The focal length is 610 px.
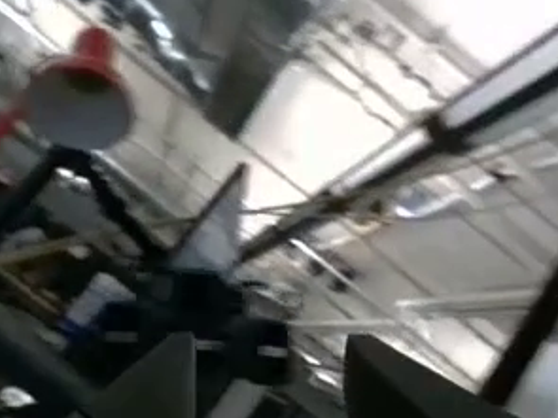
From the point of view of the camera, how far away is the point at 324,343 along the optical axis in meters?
4.702

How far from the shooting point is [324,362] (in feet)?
15.152

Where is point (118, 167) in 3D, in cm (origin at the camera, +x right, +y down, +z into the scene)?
(-127.2, -32.6, 475.3)

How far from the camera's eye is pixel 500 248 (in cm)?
343.9

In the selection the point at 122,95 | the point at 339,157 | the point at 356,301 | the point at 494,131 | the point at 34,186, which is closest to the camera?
the point at 122,95

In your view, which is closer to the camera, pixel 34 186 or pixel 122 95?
pixel 122 95

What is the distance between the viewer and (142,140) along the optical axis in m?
4.853

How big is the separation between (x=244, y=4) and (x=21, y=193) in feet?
6.986

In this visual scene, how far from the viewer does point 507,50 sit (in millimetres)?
2504

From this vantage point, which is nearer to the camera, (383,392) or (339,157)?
(383,392)

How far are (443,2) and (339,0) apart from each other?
471 millimetres

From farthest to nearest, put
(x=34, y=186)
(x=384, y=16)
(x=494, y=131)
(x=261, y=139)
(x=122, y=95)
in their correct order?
1. (x=261, y=139)
2. (x=384, y=16)
3. (x=494, y=131)
4. (x=34, y=186)
5. (x=122, y=95)

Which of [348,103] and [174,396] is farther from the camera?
[348,103]

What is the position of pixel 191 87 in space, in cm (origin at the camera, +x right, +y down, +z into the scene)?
(-57.4, -78.0, 399.4)

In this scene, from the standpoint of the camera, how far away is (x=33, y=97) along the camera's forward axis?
2.073 feet

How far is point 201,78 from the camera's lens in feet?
12.615

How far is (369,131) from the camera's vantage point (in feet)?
10.830

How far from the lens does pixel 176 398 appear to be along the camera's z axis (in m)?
0.079

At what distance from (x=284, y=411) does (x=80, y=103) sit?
4.106 metres

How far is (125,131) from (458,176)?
107.28 inches

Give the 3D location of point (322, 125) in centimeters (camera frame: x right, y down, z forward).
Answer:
(23.0, -46.0, 351.0)

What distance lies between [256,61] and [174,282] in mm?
2965

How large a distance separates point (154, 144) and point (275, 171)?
1.171m
